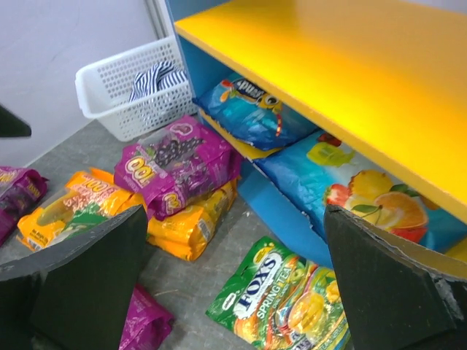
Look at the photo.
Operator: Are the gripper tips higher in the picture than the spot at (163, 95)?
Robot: Nope
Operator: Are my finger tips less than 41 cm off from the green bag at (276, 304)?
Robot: Yep
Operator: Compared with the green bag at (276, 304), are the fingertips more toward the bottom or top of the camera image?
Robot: Top
